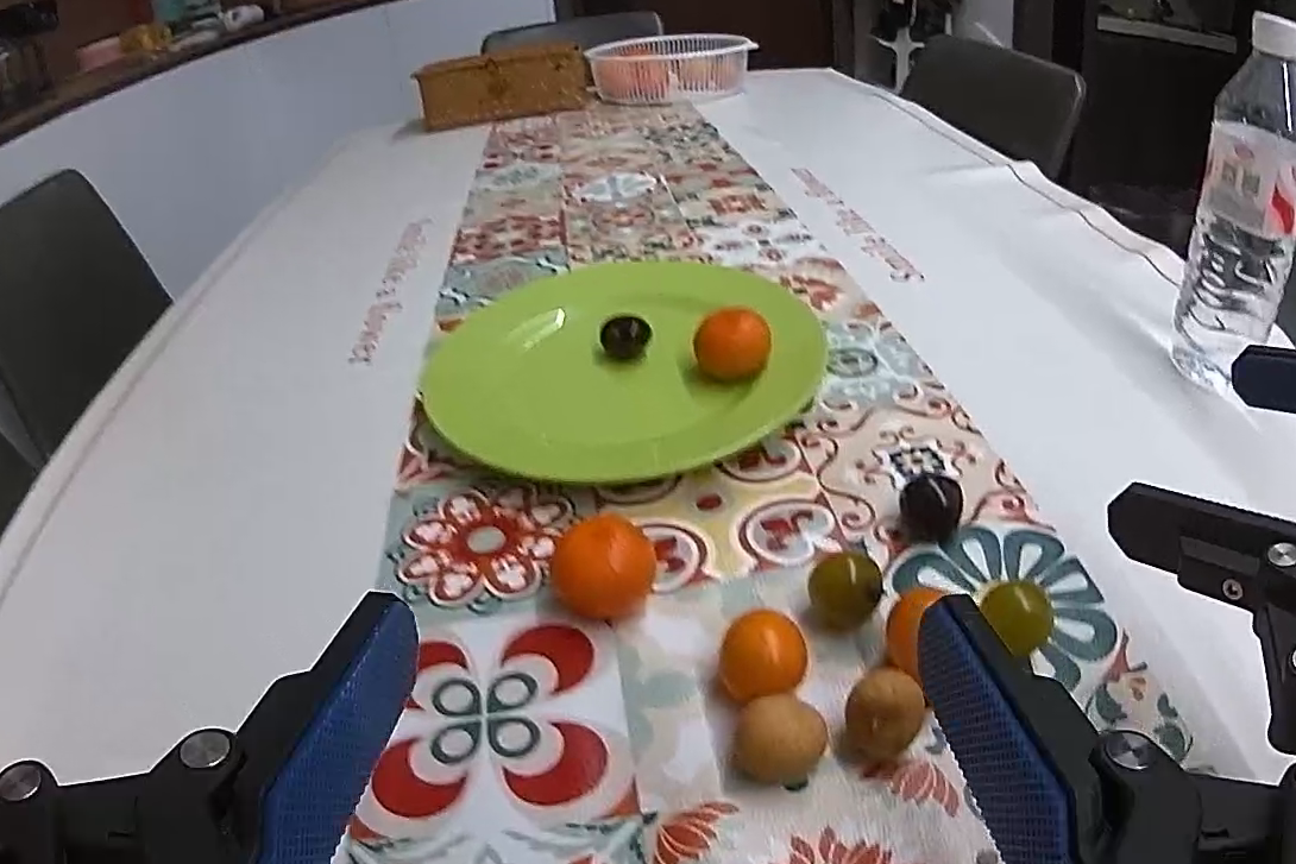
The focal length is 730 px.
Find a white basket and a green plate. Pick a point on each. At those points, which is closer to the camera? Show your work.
White basket: at (698, 67), depth ≈ 100.9 cm
Green plate: at (527, 395), depth ≈ 39.3 cm
Compare the depths: 39.3 < 100.9
Answer: green plate
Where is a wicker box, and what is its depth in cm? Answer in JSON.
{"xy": [546, 77], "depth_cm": 100.6}
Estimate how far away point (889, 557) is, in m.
0.28
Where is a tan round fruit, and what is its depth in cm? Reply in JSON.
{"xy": [778, 732], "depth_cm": 20.2}
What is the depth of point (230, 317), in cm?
54.7
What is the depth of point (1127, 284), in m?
0.47
